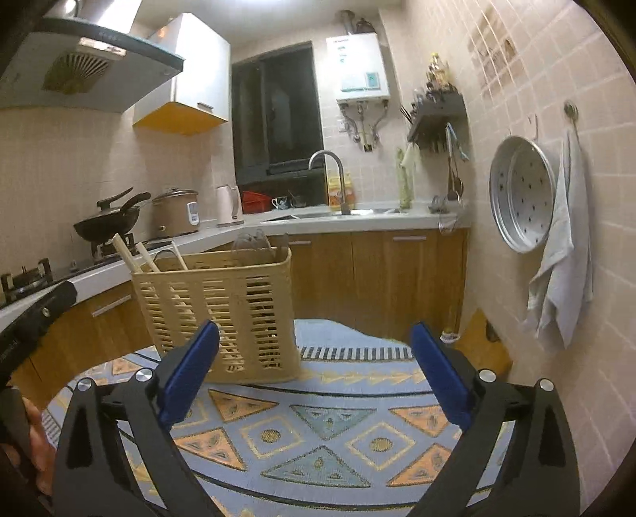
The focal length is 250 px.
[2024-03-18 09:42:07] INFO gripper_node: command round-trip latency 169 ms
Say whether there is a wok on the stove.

Yes, there is.

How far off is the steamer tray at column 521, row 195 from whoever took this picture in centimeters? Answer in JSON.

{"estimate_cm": 45.2}

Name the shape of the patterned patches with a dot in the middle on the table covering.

Diamonds and triangles

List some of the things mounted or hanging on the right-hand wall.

Perforated metal plate, light-coloured cloth, dark rack

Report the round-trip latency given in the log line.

169 ms

